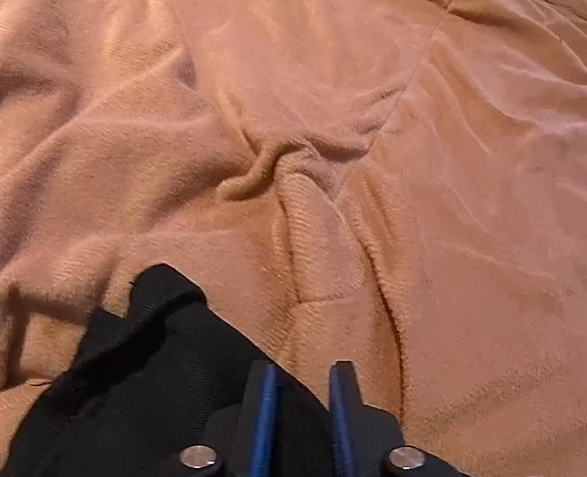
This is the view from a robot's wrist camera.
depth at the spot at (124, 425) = 11.3 cm
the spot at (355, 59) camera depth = 25.7 cm
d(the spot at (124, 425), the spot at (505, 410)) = 12.4 cm
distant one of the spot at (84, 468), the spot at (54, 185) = the spot at (54, 185)
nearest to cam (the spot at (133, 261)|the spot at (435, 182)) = the spot at (133, 261)
